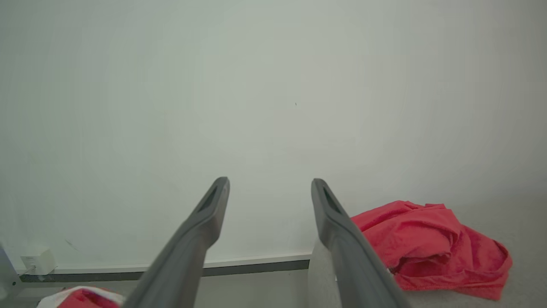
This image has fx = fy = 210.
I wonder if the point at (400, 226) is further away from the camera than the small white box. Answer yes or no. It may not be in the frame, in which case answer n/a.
no

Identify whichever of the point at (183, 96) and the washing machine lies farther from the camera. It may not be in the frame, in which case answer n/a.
n/a

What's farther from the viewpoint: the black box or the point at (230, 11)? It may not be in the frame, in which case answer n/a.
n/a

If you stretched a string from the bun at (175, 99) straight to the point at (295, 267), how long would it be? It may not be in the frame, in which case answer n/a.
n/a

